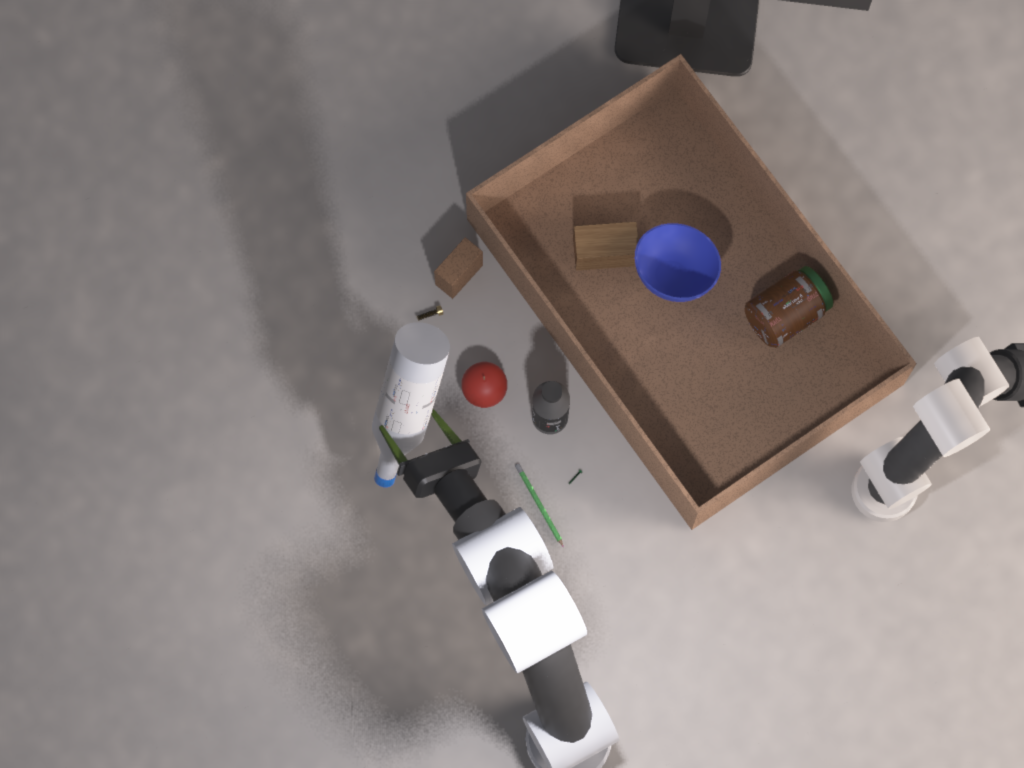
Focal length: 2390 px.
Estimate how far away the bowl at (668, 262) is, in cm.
365.5
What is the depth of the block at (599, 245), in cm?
364.2
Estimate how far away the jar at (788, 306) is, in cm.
358.5
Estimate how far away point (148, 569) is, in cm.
357.5
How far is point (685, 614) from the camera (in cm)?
356.0
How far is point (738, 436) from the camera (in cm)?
362.9
